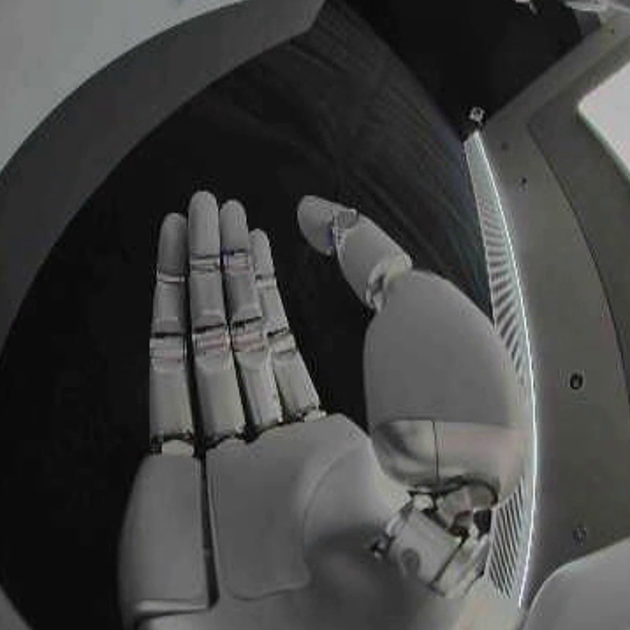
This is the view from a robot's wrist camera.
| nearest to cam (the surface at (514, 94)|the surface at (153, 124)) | the surface at (153, 124) |
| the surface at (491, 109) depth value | 6.3 feet |
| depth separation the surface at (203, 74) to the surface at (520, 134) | 4.1 feet |
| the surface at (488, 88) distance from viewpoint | 5.9 feet |
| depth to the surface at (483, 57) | 5.2 feet |
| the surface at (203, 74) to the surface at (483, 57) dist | 10.5 feet |
